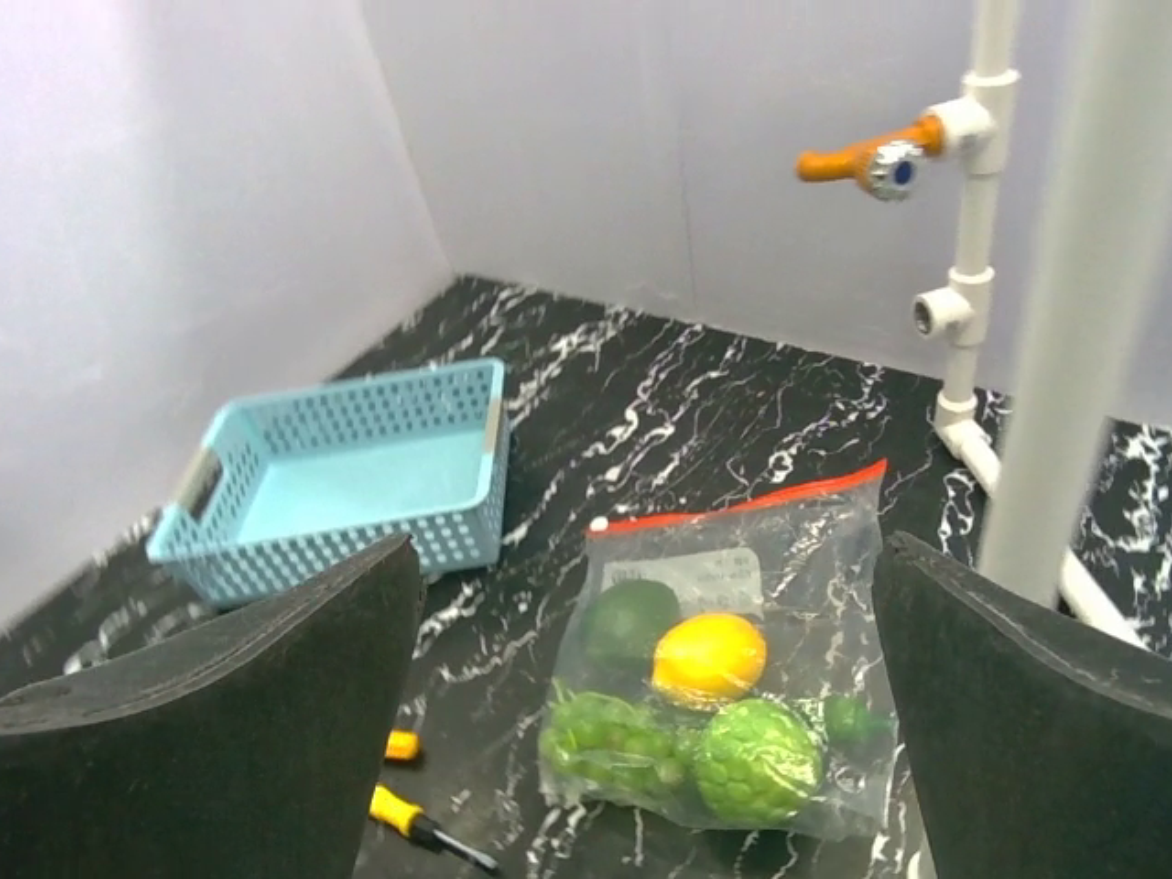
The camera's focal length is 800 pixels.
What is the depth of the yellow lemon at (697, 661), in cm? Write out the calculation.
Physical size ≈ 7.6 cm
Edge pixels: (654, 661), (764, 661)
Size in the image = 764 - 654 = 110 px
Distance = focal length * physical size / size in the image = 800 * 7.6 / 110 = 55.3 cm
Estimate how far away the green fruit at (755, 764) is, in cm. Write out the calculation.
Physical size ≈ 6.9 cm
Edge pixels: (725, 710), (787, 819)
Size in the image = sqrt((787 - 725)^2 + (819 - 710)^2) = 125 px
Distance = focal length * physical size / size in the image = 800 * 6.9 / 125 = 44.2 cm
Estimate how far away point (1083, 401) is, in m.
0.20
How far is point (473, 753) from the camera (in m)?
0.57
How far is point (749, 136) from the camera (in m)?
0.76
